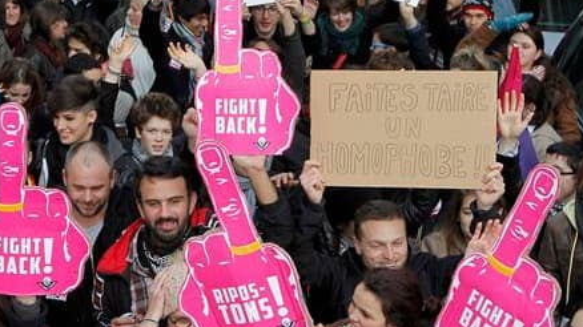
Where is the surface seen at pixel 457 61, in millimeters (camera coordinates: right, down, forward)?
(830, -511, 8089)

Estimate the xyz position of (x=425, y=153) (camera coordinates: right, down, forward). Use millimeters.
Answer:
(548, -41, 6621)

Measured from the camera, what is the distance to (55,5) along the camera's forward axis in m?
10.3

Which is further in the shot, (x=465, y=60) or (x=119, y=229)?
(x=465, y=60)

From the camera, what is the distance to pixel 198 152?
4.70m

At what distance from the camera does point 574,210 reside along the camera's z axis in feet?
20.8

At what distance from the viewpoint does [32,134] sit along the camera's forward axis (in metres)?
7.99

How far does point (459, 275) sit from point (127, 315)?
142 centimetres

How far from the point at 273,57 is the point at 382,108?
72 centimetres

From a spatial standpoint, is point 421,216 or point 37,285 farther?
point 421,216

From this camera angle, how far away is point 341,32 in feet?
33.4

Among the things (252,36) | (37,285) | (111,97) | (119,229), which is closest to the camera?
(37,285)

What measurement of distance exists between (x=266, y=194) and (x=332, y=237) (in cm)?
115

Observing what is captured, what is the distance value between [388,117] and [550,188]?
74.9 inches

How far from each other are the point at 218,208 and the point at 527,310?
947 mm

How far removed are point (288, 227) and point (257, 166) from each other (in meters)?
0.28

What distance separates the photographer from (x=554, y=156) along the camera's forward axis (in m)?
6.78

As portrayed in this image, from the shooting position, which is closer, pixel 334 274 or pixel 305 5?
pixel 334 274

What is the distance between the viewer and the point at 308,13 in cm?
971

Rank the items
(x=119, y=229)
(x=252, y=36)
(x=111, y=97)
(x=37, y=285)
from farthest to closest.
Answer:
(x=252, y=36)
(x=111, y=97)
(x=119, y=229)
(x=37, y=285)

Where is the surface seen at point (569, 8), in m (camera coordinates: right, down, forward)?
(2.16, -1.21, 12.60)

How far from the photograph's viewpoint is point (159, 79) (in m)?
9.60

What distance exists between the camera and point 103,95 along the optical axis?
7.91 m
